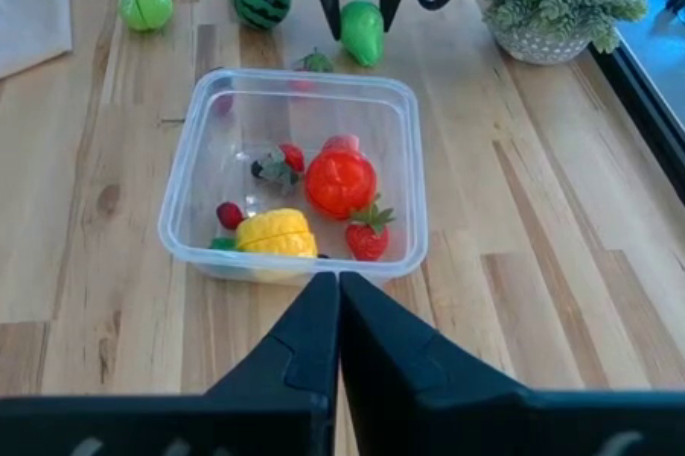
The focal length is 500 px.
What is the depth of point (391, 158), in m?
0.401
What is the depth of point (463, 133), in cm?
44.5
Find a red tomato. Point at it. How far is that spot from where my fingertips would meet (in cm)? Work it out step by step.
Where the fingertips would meet: pixel (339, 292), depth: about 10.9 cm
Red tomato: pixel (340, 183), depth: about 36.4 cm
Forward = object depth - fingertip depth = 36.4 - 10.9 = 25.5 cm
Right of the fingertips: about 2.5 cm
Down from the fingertips: about -3.7 cm
Straight-line distance = sqrt(forward^2 + right^2 + down^2) = sqrt(25.5^2 + 2.5^2 + (-3.7)^2) = 25.9 cm
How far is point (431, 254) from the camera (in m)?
0.375
